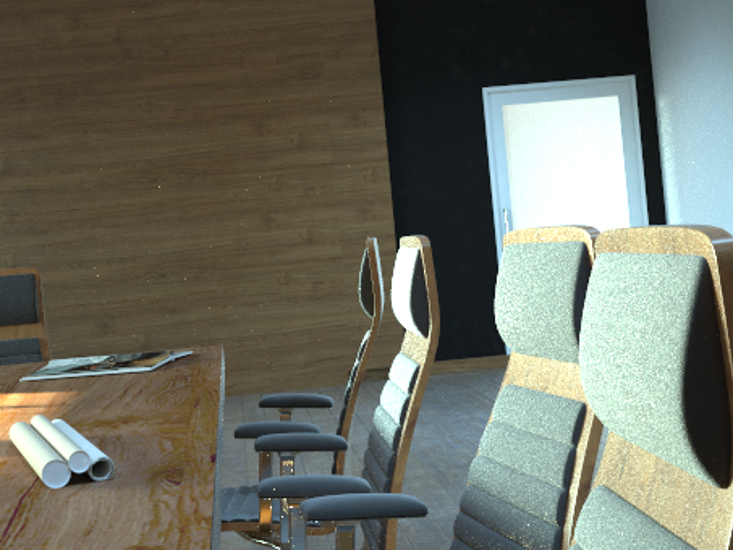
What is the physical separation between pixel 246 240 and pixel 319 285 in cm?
65

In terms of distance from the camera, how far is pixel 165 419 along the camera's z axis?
2910mm

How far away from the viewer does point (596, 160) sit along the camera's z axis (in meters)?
11.1

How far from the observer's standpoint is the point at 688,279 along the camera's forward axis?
115 cm

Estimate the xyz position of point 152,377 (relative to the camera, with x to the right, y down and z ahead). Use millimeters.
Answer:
(-581, 278, 3894)

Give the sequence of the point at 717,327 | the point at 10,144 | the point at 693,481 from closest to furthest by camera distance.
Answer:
the point at 717,327, the point at 693,481, the point at 10,144

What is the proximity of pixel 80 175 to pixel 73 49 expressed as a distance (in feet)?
3.11

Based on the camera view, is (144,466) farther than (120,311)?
No

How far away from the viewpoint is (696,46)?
10.1 m

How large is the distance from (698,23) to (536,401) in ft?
27.0

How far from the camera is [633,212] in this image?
11159mm

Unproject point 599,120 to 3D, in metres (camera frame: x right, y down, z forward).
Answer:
(1.81, -1.20, 11.14)

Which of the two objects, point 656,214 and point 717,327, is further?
point 656,214

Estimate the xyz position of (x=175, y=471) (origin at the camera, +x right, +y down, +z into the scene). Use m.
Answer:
(-0.30, 0.30, 2.23)

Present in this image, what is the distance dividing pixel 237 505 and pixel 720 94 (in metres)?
6.63

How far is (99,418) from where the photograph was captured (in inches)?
120

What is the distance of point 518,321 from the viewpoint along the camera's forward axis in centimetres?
234

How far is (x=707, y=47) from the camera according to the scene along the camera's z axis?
32.4 feet

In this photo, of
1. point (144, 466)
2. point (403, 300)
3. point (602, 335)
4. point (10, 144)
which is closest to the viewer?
point (602, 335)

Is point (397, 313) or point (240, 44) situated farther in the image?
point (240, 44)

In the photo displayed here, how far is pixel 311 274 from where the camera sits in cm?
1083

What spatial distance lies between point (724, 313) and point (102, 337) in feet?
32.3

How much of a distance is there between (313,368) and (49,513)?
8.90 meters
